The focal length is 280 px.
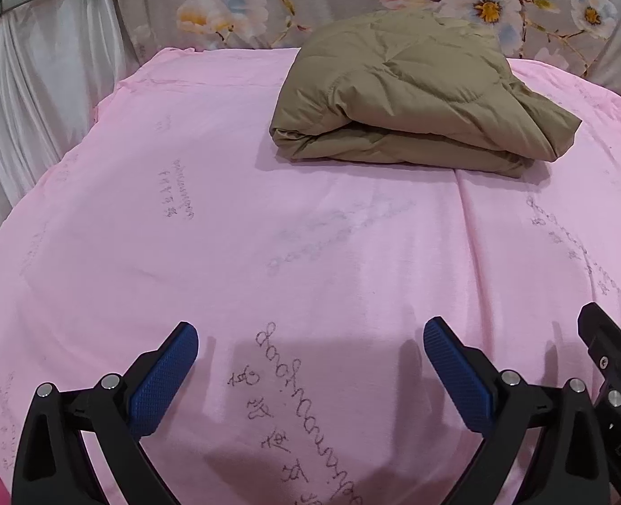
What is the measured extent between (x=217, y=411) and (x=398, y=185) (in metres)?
0.186

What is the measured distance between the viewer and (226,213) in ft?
0.645

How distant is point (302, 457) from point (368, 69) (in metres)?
0.239

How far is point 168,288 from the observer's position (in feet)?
0.511

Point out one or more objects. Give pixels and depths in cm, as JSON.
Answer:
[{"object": "khaki padded jacket", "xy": [420, 91], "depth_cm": 15.9}, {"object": "bed", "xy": [174, 217], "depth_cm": 20.2}]

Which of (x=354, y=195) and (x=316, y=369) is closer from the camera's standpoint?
(x=316, y=369)

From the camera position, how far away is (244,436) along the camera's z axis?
0.320 ft

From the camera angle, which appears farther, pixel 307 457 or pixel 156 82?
pixel 156 82

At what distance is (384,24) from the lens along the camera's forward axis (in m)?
0.220

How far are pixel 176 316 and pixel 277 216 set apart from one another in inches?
3.70

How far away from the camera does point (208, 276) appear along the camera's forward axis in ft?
0.524

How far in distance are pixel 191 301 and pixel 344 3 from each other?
658 mm

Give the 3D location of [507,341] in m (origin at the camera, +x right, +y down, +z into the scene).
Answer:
(0.099, 0.046, 0.108)

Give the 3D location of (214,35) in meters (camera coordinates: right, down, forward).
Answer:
(-0.261, -0.581, 0.543)

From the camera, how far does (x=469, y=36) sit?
0.205 meters

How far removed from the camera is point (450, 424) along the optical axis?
8.8 centimetres

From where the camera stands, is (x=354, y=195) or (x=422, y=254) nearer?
(x=422, y=254)

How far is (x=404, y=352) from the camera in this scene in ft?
0.381
